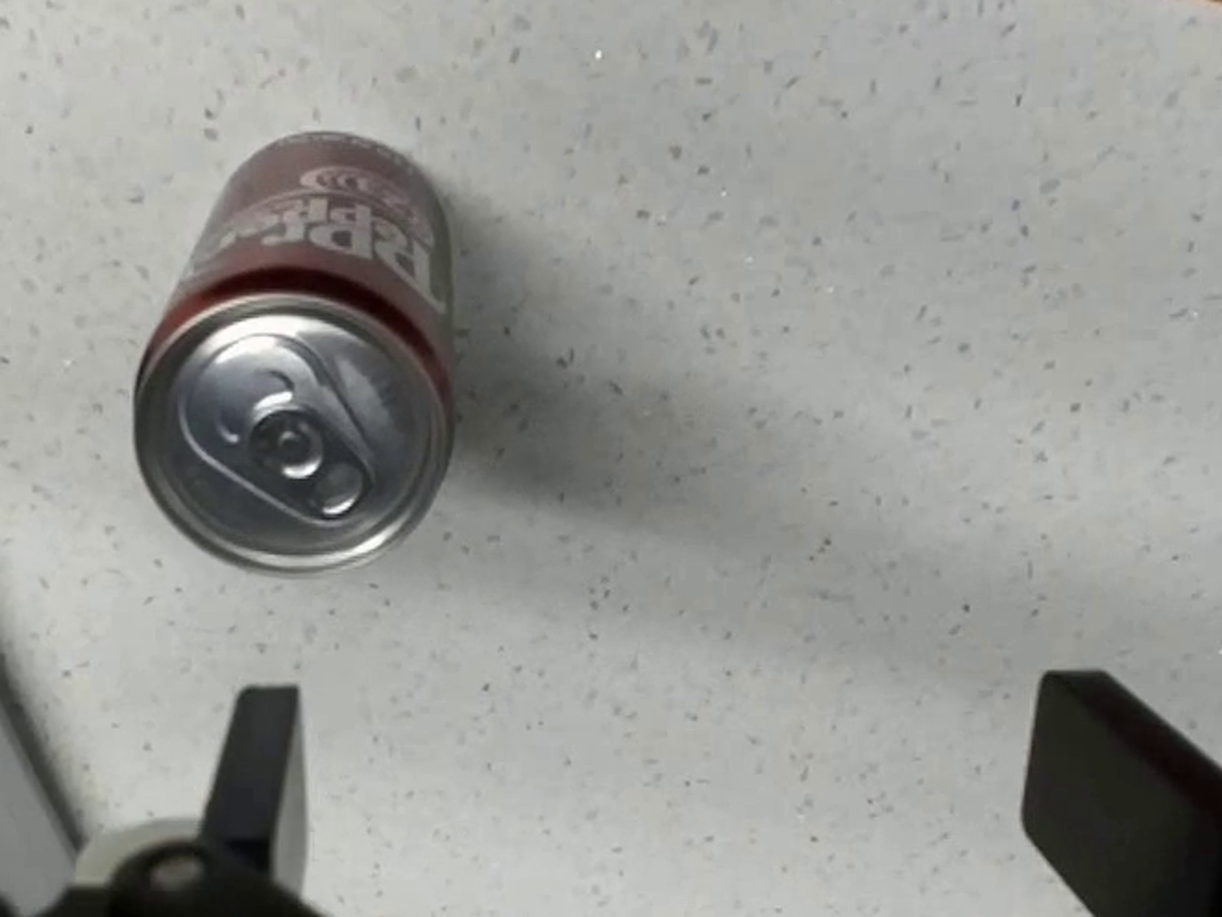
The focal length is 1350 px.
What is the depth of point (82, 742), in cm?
40.0
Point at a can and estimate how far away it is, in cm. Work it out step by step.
Position in the image: (291, 403)
Edges: (145, 353), (452, 353)
Size in the image = 452 - 145 = 307 px
Actual size ≈ 5.2 cm
Depth = focal length × actual size / size in the image = 1350 × 5.2 / 307 = 22.9 cm
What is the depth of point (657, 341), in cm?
33.2
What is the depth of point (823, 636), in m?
0.376
